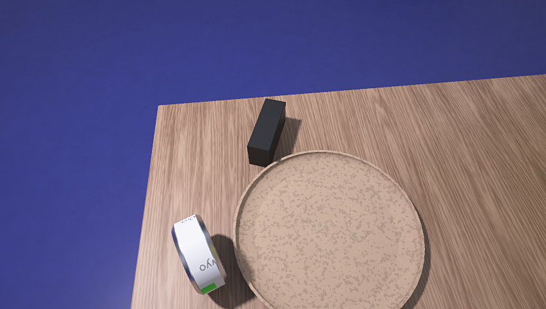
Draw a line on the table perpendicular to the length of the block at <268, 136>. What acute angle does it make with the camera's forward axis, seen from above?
Roughly 75°.

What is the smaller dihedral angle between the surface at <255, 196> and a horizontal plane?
Roughly 20°.

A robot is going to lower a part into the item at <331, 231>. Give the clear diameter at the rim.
Roughly 9.1in.

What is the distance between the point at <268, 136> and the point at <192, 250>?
Roughly 7.6in.

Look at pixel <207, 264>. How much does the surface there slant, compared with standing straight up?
Roughly 50°.

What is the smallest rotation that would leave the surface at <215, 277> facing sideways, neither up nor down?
Roughly 24°.

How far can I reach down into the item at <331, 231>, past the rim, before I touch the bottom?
Roughly 0.6in.

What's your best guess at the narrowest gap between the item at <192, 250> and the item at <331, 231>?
Roughly 0.6in.

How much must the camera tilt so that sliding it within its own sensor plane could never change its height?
Roughly 34°.

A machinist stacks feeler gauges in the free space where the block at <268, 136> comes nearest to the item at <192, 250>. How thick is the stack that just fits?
Roughly 4.6in.

